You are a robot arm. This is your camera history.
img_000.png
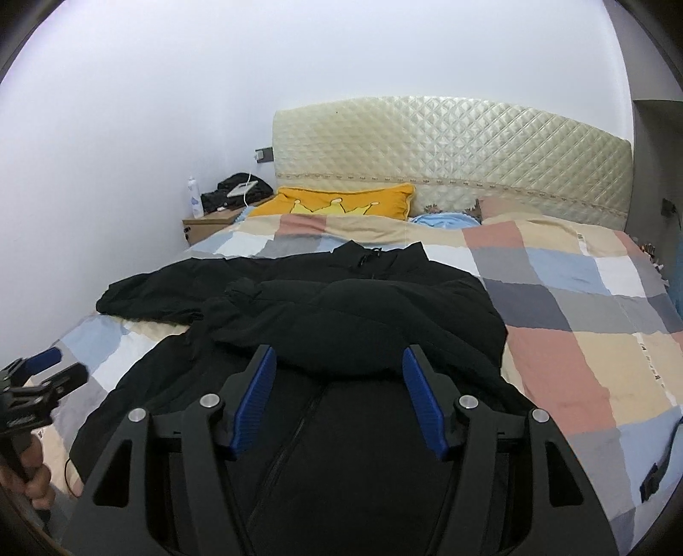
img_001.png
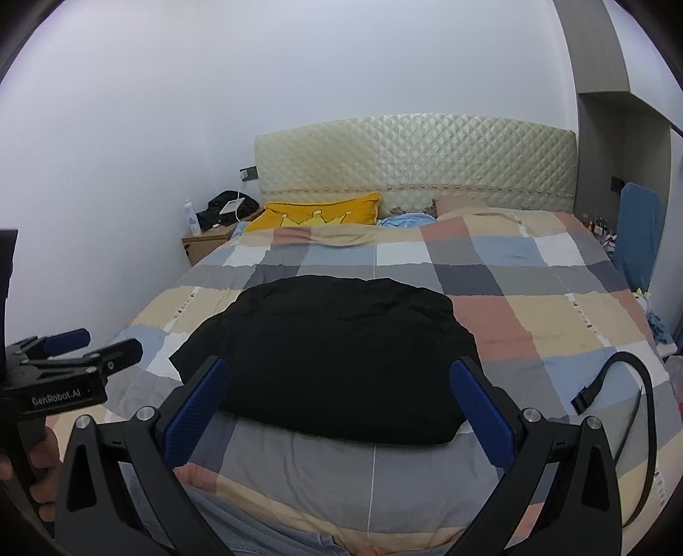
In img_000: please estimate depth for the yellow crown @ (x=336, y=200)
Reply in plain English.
The z-distance from the camera to the yellow crown @ (x=336, y=200) is 97.9 centimetres.
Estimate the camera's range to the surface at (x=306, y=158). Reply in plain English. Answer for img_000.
The camera sees the surface at (x=306, y=158) at a depth of 112.7 centimetres.
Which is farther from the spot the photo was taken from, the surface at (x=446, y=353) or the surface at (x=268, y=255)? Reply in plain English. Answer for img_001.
Between the surface at (x=446, y=353) and the surface at (x=268, y=255), the greater distance from the camera belongs to the surface at (x=268, y=255).
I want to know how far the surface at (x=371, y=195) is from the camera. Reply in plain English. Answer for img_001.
Seen from the camera, the surface at (x=371, y=195) lies at a depth of 121.0 centimetres.
